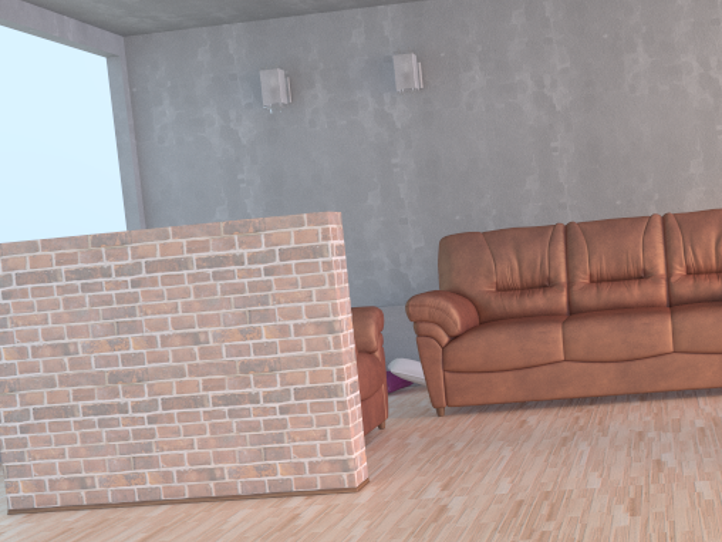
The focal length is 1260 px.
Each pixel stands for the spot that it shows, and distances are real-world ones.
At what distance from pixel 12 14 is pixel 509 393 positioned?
346 centimetres

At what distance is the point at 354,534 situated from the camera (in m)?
4.02

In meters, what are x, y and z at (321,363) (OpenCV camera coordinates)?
(-0.15, 0.35, 4.75)

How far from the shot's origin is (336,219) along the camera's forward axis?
4827 mm

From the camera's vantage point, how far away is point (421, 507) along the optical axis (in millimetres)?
4332

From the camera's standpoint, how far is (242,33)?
858 centimetres

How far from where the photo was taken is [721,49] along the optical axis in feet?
25.8

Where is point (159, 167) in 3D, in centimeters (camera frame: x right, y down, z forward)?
(-134, -69, 875)

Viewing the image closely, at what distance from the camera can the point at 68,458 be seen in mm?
4997

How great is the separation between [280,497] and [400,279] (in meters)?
3.73

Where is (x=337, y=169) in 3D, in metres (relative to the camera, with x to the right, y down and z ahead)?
(-0.15, -0.66, 8.47)

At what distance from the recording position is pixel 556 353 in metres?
6.44

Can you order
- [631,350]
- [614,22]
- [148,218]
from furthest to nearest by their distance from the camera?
[148,218], [614,22], [631,350]

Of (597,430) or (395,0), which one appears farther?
(395,0)

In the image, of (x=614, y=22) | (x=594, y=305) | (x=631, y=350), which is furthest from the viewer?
(x=614, y=22)

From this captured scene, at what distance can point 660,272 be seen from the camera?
6974mm

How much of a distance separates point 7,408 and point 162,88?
4074mm

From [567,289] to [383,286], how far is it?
1.60 meters

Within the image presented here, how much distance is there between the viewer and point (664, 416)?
5823 millimetres

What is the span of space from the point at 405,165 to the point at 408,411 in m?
2.03

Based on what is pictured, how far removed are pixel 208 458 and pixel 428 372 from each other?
6.49 feet

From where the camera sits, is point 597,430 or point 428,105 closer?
point 597,430
